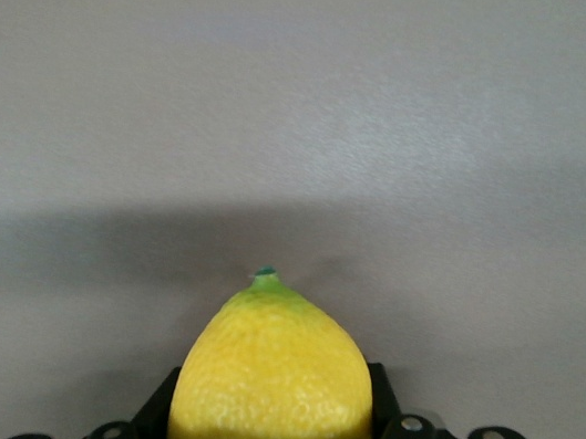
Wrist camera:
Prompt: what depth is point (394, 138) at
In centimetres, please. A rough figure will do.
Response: 15 centimetres from the camera.

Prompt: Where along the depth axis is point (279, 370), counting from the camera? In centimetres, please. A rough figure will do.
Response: The camera is 11 centimetres from point (279, 370).

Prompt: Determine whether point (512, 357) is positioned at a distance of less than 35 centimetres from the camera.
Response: Yep.

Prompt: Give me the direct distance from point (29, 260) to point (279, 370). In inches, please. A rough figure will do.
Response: approx 4 inches

